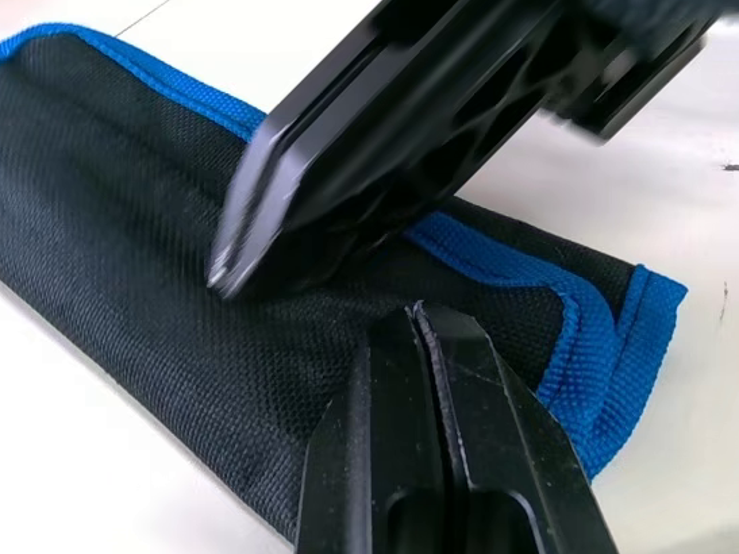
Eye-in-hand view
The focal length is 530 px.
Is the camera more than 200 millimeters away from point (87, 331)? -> No
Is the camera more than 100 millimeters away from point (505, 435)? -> No
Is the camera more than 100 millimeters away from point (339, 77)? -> No
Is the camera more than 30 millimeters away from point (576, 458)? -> Yes
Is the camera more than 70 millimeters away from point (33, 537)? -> Yes
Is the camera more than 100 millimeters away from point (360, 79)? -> No
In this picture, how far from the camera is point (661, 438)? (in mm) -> 102
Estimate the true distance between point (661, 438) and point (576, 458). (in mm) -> 53
